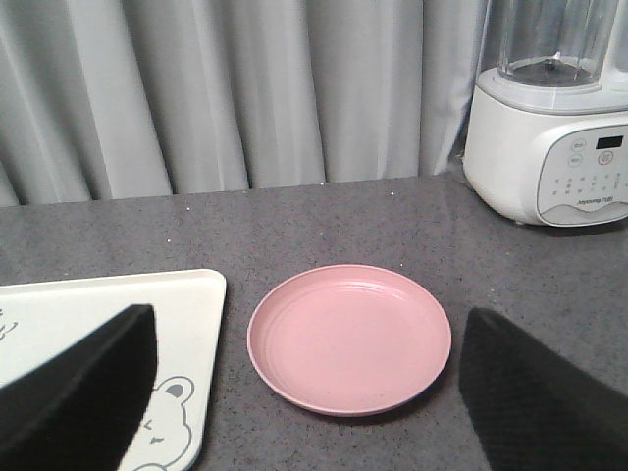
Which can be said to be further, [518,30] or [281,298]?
[518,30]

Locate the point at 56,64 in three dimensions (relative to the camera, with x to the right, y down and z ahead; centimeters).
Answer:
(-37.1, -22.6, 70.6)

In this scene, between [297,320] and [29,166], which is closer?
[297,320]

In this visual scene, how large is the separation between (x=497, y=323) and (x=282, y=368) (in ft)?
1.279

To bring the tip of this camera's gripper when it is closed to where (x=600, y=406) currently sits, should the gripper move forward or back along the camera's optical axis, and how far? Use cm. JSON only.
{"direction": "back", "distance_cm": 4.4}

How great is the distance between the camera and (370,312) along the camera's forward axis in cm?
52.9

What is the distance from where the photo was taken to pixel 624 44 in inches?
22.28

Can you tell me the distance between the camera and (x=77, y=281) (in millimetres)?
599

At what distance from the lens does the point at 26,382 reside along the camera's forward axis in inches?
3.16

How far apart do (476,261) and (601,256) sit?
5.89 inches

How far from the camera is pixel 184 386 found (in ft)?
1.524

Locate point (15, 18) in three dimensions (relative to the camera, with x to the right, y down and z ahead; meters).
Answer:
(-0.402, -0.274, 0.657)

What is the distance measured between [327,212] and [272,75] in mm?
222

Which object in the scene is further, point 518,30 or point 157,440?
point 518,30

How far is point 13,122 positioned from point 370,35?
1.835ft

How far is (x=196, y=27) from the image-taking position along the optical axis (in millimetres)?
672

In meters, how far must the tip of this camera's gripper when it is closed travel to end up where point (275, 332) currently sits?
0.401

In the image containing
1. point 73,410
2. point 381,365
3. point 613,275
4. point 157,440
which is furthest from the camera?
point 613,275

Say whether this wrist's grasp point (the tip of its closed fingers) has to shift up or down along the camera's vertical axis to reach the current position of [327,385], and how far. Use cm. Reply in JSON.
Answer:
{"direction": "down", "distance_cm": 12.3}

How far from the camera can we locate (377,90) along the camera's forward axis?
748 mm

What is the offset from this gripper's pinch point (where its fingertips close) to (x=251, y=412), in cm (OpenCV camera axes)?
(-5.6, 14.3, 31.9)

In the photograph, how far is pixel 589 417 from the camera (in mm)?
73

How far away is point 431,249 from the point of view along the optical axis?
633 millimetres

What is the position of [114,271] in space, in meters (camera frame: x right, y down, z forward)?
(-0.260, 0.066, 0.636)

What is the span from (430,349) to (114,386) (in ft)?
1.351

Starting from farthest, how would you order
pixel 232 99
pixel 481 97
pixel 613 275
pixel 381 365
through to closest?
pixel 232 99 > pixel 481 97 > pixel 613 275 > pixel 381 365

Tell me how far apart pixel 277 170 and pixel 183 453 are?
0.496 meters
